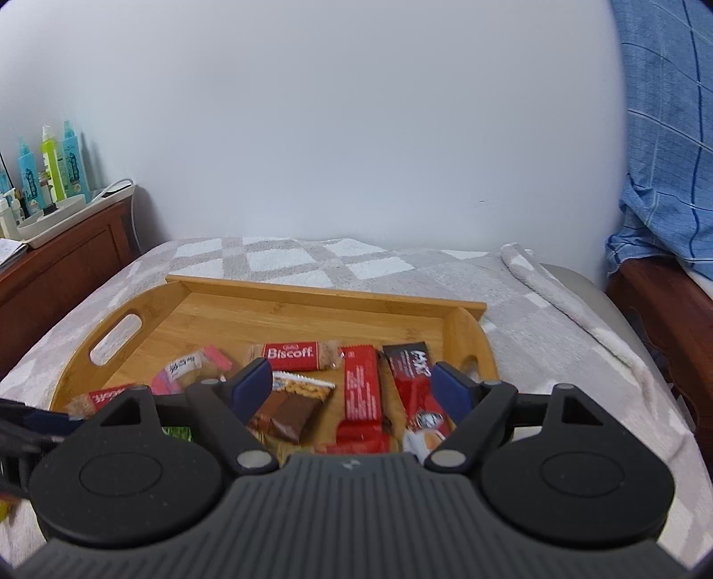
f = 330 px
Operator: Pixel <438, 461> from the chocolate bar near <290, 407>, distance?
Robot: Around 7.0 inches, point to point.
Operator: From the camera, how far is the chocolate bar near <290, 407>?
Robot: About 8.5 inches.
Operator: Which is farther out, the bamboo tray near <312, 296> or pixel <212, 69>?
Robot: Pixel <212, 69>.
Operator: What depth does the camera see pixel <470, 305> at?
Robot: It's roughly 12.2 inches from the lens.
